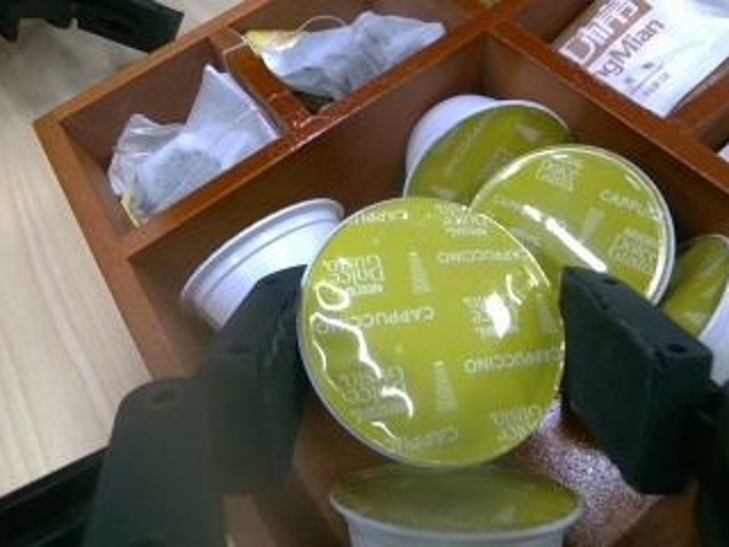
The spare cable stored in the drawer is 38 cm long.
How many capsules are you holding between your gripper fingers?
There is one capsule between my gripper fingers.
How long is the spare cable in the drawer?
The spare cable in the drawer is 38 cm long.
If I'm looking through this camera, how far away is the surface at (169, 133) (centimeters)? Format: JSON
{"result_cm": 17.2}
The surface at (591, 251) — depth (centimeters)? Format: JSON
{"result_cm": 11.6}
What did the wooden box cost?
I can't tell what the wooden box cost from this photo.
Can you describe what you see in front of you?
I see a brown wooden box split into compartments, resting on a light wood-grain surface. The largest visible compartment holds white capsules with green Nescafé Dolce Gusto cappuccino lids, and smaller ones hold tea bags and a white packet with brown print. My black gripper fingers are on either side of one of the capsules.
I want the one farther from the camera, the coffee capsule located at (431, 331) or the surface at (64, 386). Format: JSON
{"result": "surface at (64, 386)"}
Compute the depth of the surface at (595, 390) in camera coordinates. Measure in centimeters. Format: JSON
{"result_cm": 8.1}
